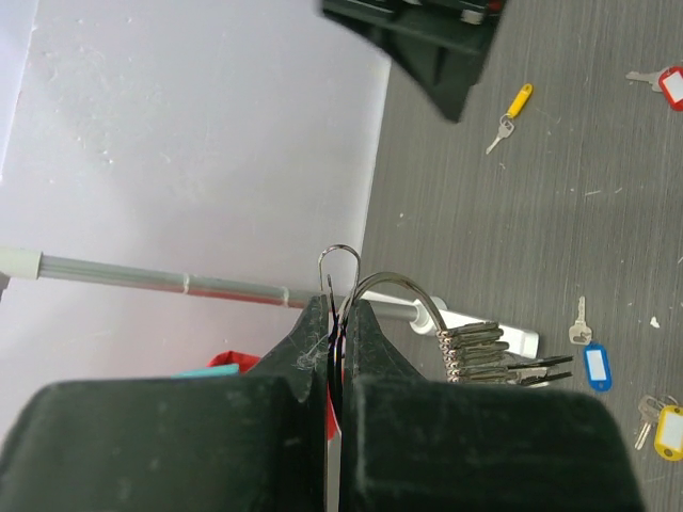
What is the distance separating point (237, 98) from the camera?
71.1 centimetres

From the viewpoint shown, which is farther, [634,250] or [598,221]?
[598,221]

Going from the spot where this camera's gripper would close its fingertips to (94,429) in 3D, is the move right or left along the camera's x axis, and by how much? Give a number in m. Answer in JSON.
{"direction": "left", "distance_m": 0.017}

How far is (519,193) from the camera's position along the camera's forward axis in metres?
0.54

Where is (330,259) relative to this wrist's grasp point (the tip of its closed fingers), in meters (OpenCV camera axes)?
(-0.020, -0.013, 0.671)

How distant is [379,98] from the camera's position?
2.785ft

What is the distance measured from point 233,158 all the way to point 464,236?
1.324ft

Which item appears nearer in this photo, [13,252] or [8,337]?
[13,252]

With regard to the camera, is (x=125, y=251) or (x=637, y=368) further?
(x=125, y=251)

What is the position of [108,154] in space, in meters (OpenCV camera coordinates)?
(-0.347, -0.154, 0.616)

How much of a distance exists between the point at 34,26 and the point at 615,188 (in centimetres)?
75.8

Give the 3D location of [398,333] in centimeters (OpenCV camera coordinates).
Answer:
(9.4, 12.6, 69.7)

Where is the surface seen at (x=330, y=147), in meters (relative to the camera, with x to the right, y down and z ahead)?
(-0.022, -0.212, 0.809)

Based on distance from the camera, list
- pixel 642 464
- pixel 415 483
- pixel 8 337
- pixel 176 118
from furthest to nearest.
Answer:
pixel 176 118 > pixel 8 337 > pixel 642 464 > pixel 415 483

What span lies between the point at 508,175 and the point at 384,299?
0.918 feet

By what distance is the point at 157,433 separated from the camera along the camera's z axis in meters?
0.03

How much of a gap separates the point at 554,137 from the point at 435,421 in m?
0.57

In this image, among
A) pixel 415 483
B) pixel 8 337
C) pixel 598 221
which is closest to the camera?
pixel 415 483

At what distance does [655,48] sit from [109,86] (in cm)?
69.6

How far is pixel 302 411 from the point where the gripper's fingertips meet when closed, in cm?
10.4

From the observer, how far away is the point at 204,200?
69.3cm

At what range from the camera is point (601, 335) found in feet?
1.42

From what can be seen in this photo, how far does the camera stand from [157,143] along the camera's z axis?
650 mm

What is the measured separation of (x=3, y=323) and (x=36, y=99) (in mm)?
310

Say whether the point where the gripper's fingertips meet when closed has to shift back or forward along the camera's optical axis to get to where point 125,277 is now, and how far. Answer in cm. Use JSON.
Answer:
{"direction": "forward", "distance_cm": 24.8}

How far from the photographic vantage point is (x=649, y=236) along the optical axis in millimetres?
411

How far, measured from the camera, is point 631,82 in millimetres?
447
